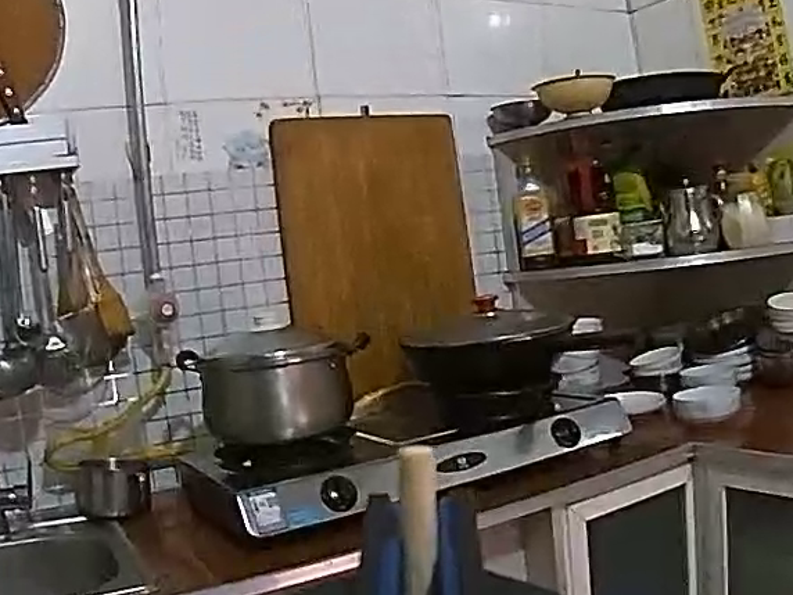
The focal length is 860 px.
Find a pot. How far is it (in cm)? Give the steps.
Location: (275, 386)
Opposite edges: (269, 329), (288, 443)
Size in the image = sqrt((288 - 269)^2 + (443 - 329)^2) = 116 px
True size: about 17.7 cm
Distance = focal length * true size / size in the image = 860 * 17.7 / 116 = 131.2 cm
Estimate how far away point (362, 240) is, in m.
1.758
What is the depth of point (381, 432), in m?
1.416
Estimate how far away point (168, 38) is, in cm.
158.9
